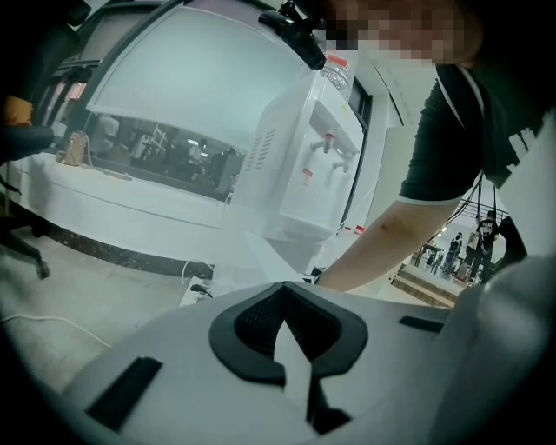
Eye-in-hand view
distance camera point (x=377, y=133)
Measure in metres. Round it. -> That's 1.26 m.
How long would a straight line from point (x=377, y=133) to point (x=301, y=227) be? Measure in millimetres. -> About 1884 mm, straight-line.
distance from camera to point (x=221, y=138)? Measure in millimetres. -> Approximately 769 mm.
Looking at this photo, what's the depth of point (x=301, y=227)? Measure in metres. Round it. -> I'd say 0.32 m.
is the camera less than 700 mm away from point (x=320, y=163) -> yes
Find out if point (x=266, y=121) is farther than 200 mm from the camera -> yes
